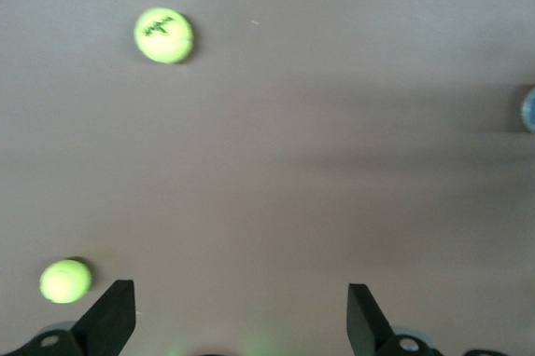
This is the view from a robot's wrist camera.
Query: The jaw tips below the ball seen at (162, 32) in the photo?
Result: yes
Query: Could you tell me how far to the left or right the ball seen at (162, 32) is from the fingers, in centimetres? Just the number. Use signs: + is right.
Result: -11.6
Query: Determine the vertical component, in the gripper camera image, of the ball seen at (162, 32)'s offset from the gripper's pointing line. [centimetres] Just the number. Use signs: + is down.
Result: -20.5
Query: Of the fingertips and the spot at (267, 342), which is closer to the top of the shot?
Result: the fingertips
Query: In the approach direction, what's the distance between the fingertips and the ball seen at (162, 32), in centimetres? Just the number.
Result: 30.3
